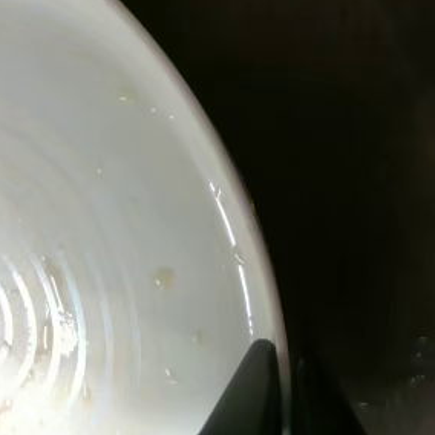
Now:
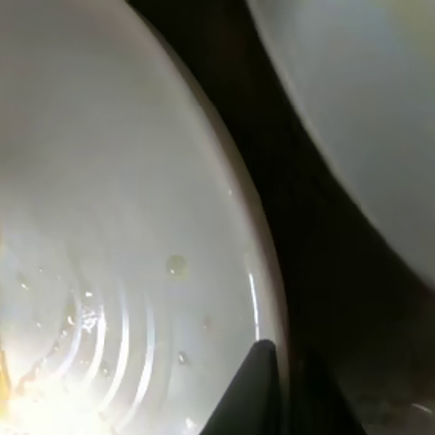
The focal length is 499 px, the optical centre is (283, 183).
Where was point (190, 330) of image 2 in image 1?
[215, 253]
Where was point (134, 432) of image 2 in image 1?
[120, 362]
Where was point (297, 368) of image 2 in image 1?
on the gripper
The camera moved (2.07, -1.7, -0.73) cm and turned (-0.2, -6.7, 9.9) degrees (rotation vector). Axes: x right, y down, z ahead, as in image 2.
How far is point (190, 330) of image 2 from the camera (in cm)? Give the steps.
Same point in image 1: (215, 253)
Lens distortion: small
Without the rotation = (215, 253) rotated by (0.2, 6.7, -9.9) degrees = (286, 256)
Shift in x = 286 − 190 = 96 px
Pixels from centre = 286 − 283 = 3 px
Depth = (focal length × move right − pixels from centre × move ahead) ÷ shift = (499 × 2.07 − 3 × (-0.73)) ÷ 96 = (1032.93 − (-2.19)) ÷ 96 = 1035.12 ÷ 96 = 10.8 cm
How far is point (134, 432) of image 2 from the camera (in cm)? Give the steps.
Same point in image 1: (120, 362)
Lens distortion: small
Without the rotation = (120, 362) rotated by (0.2, 6.7, -9.9) degrees = (214, 375)
Shift in x = 214 − 134 = 80 px
Pixels from centre = 214 − 283 = -69 px
Depth = (focal length × move right − pixels from centre × move ahead) ÷ shift = (499 × 2.07 − (-69) × (-0.73)) ÷ 80 = (1032.93 − 50.37) ÷ 80 = 982.56 ÷ 80 = 12.3 cm
